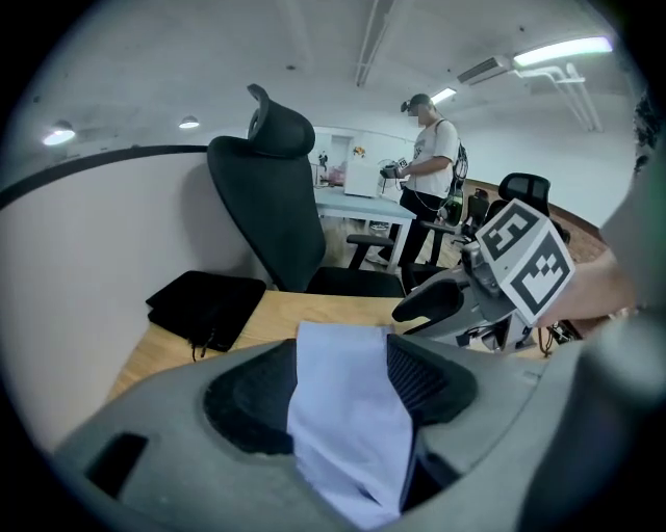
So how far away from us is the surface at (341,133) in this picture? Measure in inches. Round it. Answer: 156in
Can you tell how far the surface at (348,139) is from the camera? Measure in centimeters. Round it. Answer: 415cm
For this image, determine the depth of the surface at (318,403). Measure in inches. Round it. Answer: 5in
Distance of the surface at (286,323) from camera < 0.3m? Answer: yes
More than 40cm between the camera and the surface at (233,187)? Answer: no
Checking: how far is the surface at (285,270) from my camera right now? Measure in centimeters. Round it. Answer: 40cm
